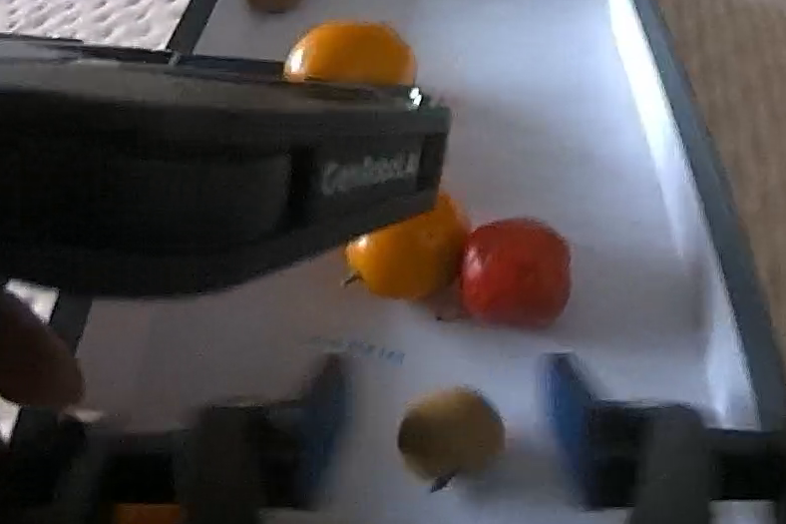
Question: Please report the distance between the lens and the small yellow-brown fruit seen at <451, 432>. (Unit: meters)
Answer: ~0.164 meters

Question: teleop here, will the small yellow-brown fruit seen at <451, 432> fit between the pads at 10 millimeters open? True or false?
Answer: False

